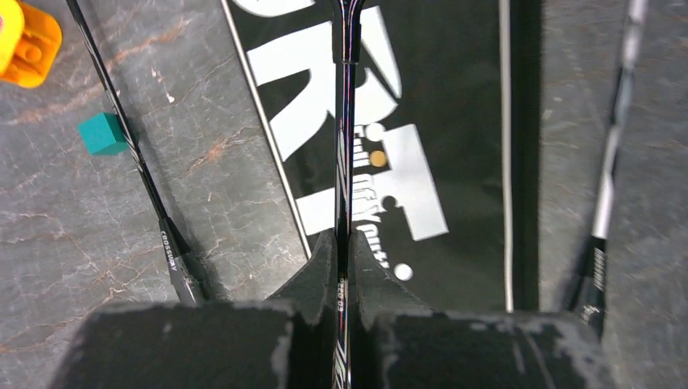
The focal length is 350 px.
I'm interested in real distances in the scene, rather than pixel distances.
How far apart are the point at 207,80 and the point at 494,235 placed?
0.815ft

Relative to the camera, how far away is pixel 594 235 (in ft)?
0.810

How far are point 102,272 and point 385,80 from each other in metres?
0.282

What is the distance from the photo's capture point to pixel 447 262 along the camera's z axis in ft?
0.840

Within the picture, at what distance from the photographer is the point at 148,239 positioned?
0.289m

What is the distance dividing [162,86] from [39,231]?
167mm

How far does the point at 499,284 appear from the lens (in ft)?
0.840

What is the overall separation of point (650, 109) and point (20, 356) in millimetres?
547

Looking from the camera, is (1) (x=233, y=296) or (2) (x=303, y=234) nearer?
(2) (x=303, y=234)

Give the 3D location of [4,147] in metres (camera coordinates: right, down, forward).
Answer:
(-0.293, -0.041, 0.295)

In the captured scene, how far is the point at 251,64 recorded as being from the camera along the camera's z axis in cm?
25.7

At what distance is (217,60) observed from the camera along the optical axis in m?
0.273

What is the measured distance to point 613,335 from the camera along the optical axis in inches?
10.21

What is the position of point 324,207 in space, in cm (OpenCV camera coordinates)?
(-1.8, 0.9, 25.9)

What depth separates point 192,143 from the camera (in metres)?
0.279

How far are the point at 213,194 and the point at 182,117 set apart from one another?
0.066 meters

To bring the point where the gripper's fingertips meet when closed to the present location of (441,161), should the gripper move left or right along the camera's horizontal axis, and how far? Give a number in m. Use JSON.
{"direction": "right", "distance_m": 0.068}

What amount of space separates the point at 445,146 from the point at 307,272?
0.181 metres

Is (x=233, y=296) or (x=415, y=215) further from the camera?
(x=233, y=296)

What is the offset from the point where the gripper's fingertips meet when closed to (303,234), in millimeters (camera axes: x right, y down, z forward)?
(-32, 11, 113)

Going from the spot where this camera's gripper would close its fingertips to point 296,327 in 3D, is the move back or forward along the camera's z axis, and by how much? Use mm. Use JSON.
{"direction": "back", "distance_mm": 112}

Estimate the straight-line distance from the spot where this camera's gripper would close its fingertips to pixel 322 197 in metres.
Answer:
0.112

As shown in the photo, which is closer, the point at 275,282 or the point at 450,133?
the point at 450,133

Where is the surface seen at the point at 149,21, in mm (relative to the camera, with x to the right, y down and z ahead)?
(-159, -138, 276)

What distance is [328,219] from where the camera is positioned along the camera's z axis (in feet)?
0.852
